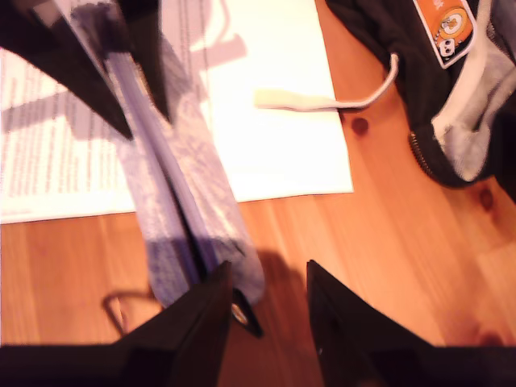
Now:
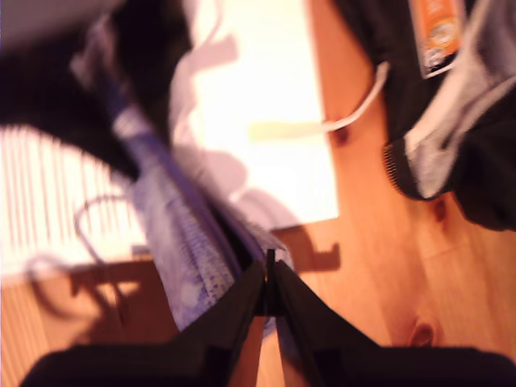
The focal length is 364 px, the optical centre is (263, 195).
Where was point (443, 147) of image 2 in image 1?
[474, 128]
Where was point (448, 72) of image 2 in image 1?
[467, 55]
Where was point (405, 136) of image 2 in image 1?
[433, 121]
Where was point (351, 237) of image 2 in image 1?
[384, 231]
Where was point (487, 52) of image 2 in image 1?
[504, 36]
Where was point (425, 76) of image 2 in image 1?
[443, 65]
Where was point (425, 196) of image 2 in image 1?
[464, 178]
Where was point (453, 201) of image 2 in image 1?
[500, 188]
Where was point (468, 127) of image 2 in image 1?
[497, 107]
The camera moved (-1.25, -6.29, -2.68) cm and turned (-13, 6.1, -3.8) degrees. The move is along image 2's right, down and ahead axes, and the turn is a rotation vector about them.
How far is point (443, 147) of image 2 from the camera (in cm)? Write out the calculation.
Same point in image 1: (474, 128)
Lens distortion: small
Corrected for the turn = (474, 128) rotated by (13, -6.1, 3.8) degrees = (443, 57)
Shift in y = 57 - 147 = -90 px
Pixels from centre = 57 - 195 = -138 px
Depth = (focal length × move down - pixels from centre × move ahead) / shift = (364 × (-6.29) - (-138) × (-2.68)) / (-90) = (-2289.56 - 369.84) / (-90) = -2659.4 / (-90) = 29.5 cm
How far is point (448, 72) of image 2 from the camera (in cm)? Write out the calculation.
Same point in image 1: (467, 55)
Lens distortion: small
Corrected for the turn = (467, 55) rotated by (13, -6.1, 3.8) degrees = (451, -25)
Shift in y = -25 - 72 = -97 px
Pixels from centre = -25 - 195 = -220 px
Depth = (focal length × move down - pixels from centre × move ahead) / shift = (364 × (-6.29) - (-220) × (-2.68)) / (-97) = (-2289.56 - 589.6) / (-97) = -2879.16 / (-97) = 29.7 cm
